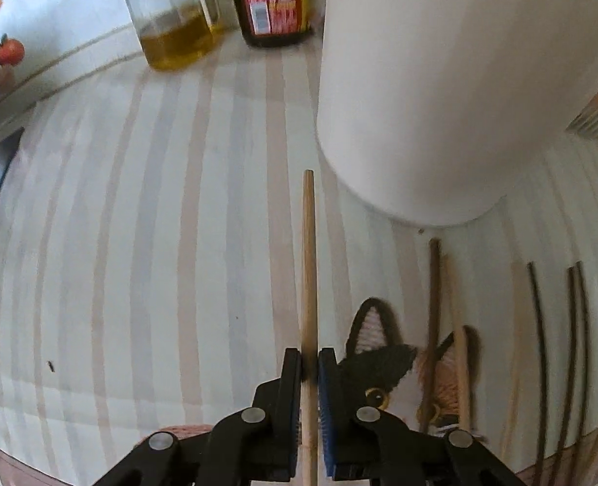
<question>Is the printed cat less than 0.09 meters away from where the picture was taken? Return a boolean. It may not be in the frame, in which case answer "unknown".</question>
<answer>False.</answer>
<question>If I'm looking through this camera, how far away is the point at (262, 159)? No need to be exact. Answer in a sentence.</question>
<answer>That's 0.22 meters.</answer>
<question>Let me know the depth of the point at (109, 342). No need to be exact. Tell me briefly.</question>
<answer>Roughly 0.18 meters from the viewpoint.</answer>
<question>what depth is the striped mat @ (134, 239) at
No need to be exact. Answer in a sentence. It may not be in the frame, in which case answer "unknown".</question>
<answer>The camera is 0.20 meters from the striped mat @ (134, 239).</answer>
